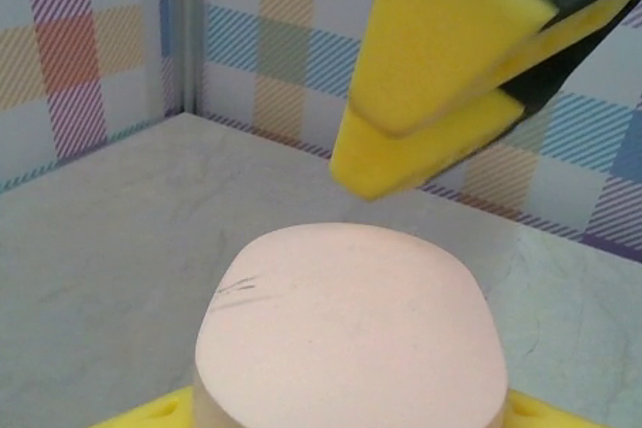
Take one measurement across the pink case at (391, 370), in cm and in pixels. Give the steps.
True size: about 3.6 cm
Edges: (195, 395), (503, 357)
Apparent size = sqrt((503 - 195)^2 + (395 - 357)^2) = 310 px
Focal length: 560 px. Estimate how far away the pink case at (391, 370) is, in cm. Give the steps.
Distance from the camera = focal length * true size / apparent size = 560 * 3.6 / 310 = 6.5 cm
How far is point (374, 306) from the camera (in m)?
0.073
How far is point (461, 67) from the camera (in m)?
0.107
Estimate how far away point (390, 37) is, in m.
0.109
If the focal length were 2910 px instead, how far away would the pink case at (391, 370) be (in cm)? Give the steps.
Distance from the camera = focal length * true size / apparent size = 2910 * 3.6 / 310 = 33.8 cm
